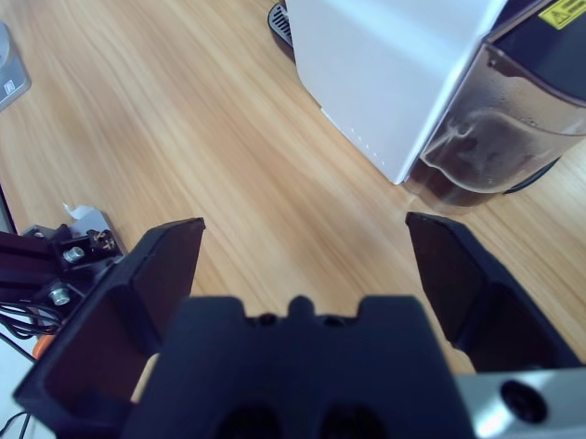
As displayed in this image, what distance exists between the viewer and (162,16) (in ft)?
1.35

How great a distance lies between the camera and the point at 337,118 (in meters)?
0.31

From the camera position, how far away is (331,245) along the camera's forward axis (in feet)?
0.92

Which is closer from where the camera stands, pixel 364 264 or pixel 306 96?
pixel 364 264

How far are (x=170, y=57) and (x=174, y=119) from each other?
0.10 m

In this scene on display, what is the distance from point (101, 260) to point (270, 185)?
0.634 feet

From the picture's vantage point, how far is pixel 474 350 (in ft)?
0.27

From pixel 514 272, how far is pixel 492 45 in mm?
213

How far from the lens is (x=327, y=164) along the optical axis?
0.31 meters

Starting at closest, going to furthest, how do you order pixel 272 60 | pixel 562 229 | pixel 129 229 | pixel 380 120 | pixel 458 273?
pixel 458 273 → pixel 380 120 → pixel 562 229 → pixel 129 229 → pixel 272 60

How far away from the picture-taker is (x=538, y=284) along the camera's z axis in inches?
9.56

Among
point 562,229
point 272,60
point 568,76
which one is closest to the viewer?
point 568,76

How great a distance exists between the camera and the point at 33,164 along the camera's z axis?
0.37m

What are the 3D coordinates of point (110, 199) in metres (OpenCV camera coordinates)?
(-0.217, -0.024, 0.336)

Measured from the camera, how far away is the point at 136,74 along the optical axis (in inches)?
15.20

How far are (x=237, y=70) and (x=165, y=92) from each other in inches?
3.85

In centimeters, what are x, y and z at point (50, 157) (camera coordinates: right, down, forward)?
(-31.8, -8.2, 36.8)

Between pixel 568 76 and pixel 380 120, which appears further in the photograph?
pixel 380 120

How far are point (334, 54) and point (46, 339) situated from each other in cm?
37.9

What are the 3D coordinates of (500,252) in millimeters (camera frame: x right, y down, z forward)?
(198, 32, 256)

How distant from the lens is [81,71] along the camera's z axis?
0.41 meters

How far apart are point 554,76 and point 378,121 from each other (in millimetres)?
128
